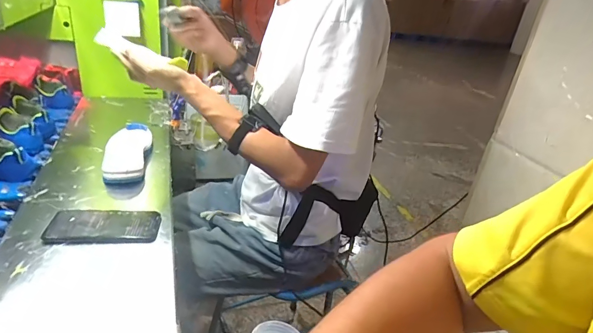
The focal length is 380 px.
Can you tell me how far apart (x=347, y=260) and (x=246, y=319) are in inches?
21.46

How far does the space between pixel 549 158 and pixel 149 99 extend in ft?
3.36

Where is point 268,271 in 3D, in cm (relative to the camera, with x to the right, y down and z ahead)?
(-5.7, 21.7, 77.2)

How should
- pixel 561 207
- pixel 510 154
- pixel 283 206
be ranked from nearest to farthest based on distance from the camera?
pixel 561 207, pixel 510 154, pixel 283 206

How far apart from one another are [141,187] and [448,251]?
22.52 inches

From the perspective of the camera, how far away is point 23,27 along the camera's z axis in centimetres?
100.4

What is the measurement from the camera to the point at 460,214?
1.91 metres

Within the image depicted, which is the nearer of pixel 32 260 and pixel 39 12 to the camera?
pixel 32 260

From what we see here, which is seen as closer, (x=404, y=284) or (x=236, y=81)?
(x=404, y=284)

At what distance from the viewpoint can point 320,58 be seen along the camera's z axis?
0.55 m

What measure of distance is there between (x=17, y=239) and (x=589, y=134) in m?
0.82

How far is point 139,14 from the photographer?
1050mm

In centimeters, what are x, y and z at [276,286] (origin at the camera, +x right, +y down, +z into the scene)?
(-4.2, 25.3, 79.3)

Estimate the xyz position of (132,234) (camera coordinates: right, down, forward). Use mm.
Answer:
(-256, 106, 590)

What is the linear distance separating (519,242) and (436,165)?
2.35 metres

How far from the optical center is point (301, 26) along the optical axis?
2.223 ft

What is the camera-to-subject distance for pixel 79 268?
528 millimetres

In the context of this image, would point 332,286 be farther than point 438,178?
No

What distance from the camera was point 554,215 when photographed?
274 millimetres

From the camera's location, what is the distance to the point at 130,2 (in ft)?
3.39

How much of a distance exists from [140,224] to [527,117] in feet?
2.03

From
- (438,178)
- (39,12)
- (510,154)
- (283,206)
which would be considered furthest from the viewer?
(438,178)

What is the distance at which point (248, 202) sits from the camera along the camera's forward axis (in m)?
0.82
